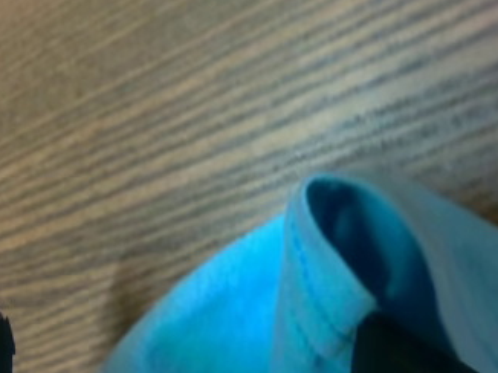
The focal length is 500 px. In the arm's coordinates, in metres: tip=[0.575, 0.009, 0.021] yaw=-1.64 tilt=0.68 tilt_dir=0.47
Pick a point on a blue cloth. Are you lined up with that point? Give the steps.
Blue cloth: pixel (228, 364)
Going straight down, the gripper lands at: (216, 320)
Error right in the picture ≈ 0.003 m
Error up in the picture ≈ -0.009 m
Picture right, in the arm's axes = (cos(yaw), sin(yaw)) = (cos(-1.64), sin(-1.64)) = (-0.069, -0.998)
Picture up, in the arm's axes = (-sin(yaw), cos(yaw)) = (0.998, -0.069)
Move = error right * picture right + error up * picture up = 0.003 * (-0.069, -0.998) + (-0.009) * (0.998, -0.069) = (-0.009, -0.002) m
New position = tip + move = (0.575, 0.009) + (-0.009, -0.002) = (0.566, 0.007) m
Distance to move = sqrt((-0.009)^2 + (-0.002)^2) = 0.009 m
Lined up (within 0.02 m)? 0.009 < 0.02, so yes
